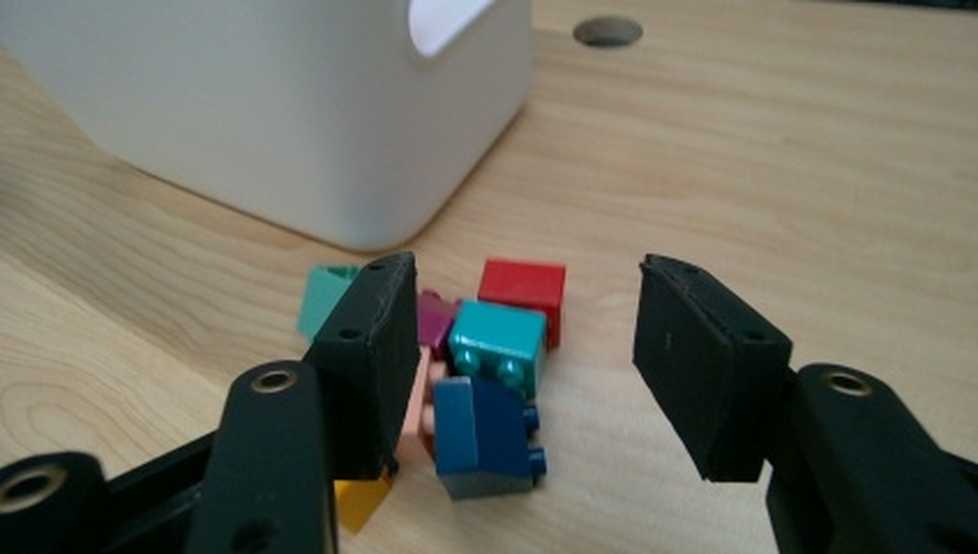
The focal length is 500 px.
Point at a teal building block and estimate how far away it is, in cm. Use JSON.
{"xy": [497, 335], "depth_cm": 17.6}
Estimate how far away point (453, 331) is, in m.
0.179
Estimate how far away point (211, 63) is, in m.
0.170
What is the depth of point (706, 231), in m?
0.237
